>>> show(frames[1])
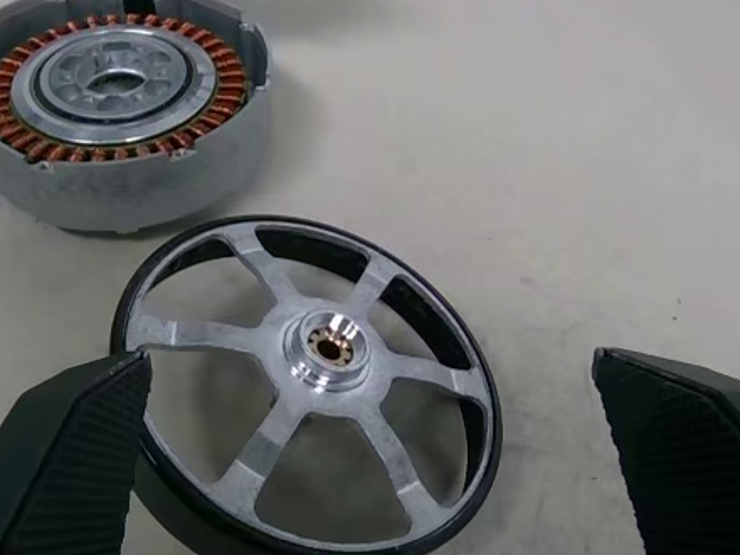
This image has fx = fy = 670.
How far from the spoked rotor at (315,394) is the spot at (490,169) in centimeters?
11.7 centimeters
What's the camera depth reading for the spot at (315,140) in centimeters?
22.0 centimeters
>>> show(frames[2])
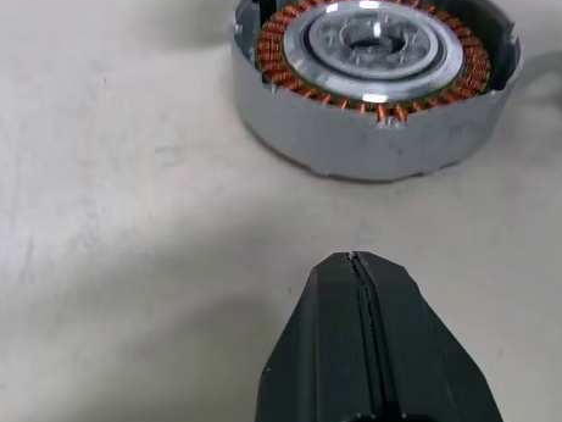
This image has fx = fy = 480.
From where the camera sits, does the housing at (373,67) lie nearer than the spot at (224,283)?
No
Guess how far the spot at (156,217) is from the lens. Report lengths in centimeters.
14.2 centimeters
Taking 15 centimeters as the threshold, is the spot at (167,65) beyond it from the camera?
Yes
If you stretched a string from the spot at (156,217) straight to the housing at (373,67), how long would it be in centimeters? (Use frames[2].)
8.1 centimeters
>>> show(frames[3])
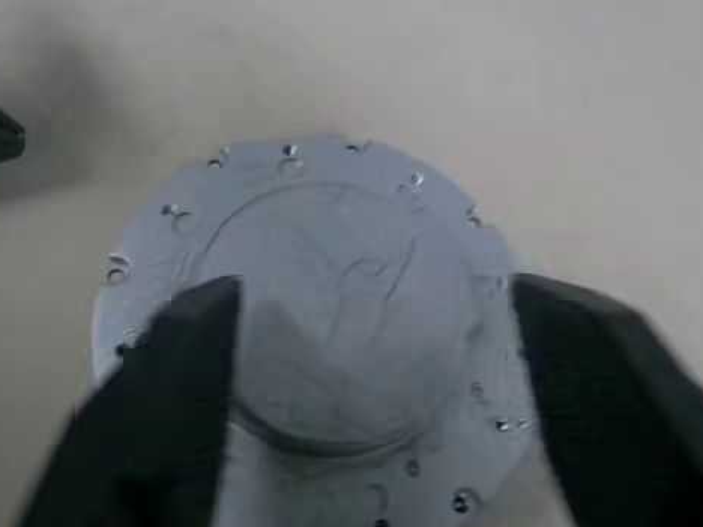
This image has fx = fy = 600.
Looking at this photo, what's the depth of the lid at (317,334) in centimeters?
11.4 centimeters
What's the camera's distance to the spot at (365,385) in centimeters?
11.2 centimeters
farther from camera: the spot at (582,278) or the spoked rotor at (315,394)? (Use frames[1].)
The spot at (582,278)
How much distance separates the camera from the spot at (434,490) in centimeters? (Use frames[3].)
10.9 centimeters
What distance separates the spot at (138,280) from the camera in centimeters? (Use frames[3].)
12.1 centimeters
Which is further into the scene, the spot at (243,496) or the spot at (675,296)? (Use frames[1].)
The spot at (675,296)
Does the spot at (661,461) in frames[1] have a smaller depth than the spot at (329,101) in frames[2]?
Yes
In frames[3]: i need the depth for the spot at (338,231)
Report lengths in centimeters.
12.4 centimeters
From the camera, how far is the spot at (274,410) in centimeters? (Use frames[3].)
10.8 centimeters
